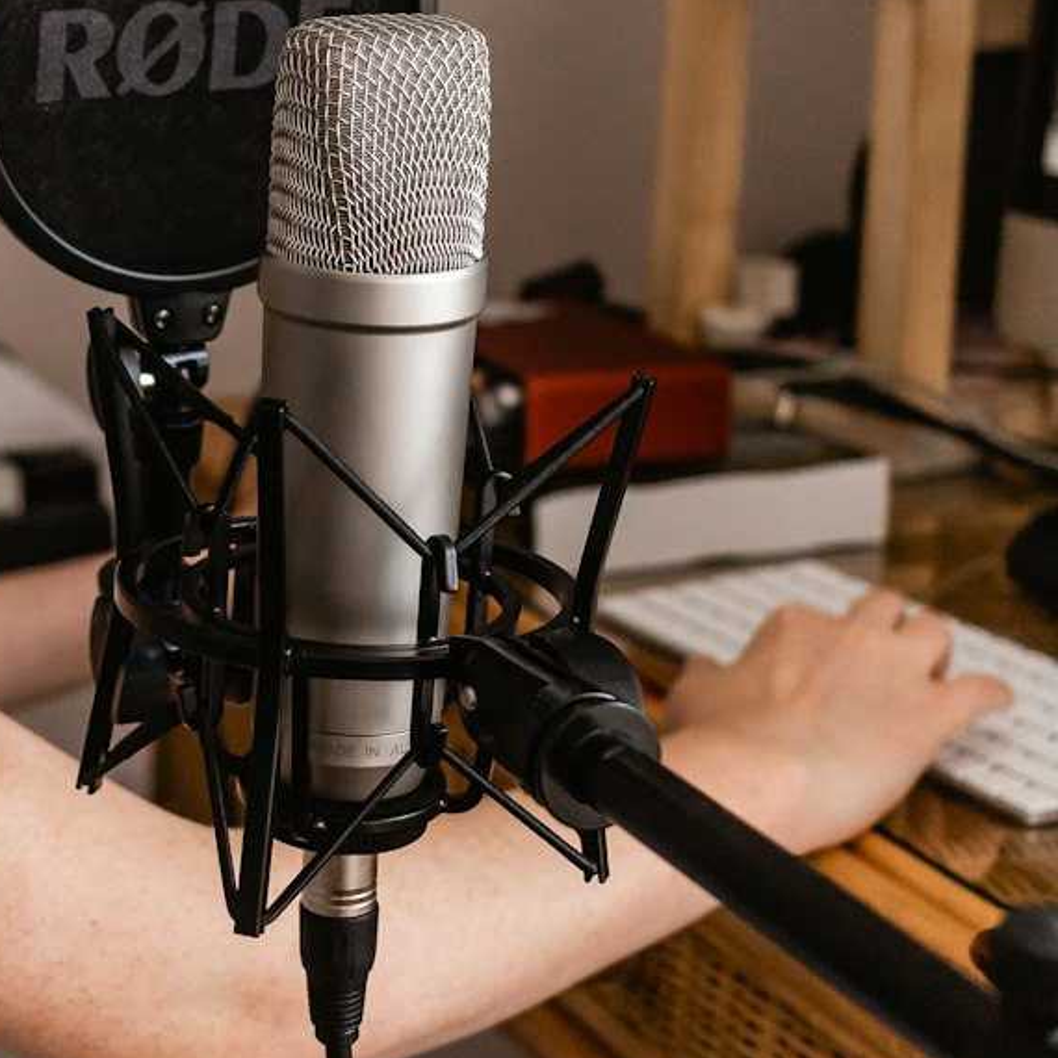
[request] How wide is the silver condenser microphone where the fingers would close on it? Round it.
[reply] About 4 cm.
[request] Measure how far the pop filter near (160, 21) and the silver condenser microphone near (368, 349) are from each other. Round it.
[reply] About 15 cm.
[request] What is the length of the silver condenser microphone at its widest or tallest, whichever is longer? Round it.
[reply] About 20 cm.
